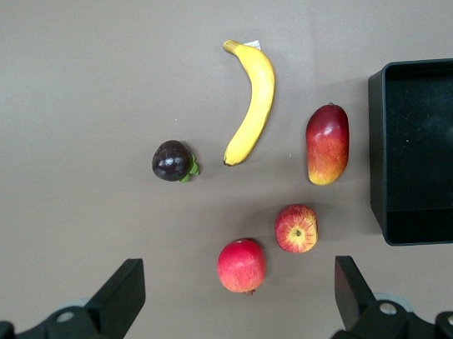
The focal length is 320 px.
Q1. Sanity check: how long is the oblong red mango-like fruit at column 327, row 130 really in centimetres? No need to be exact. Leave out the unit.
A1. 11

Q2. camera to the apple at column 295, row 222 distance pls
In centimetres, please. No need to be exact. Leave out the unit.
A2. 47

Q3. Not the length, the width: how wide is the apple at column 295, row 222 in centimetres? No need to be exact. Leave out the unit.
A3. 6

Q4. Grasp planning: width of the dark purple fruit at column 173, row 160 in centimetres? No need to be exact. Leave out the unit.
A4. 6

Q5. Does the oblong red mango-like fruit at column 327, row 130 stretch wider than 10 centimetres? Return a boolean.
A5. False

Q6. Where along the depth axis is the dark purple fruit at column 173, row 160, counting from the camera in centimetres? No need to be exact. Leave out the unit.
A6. 47

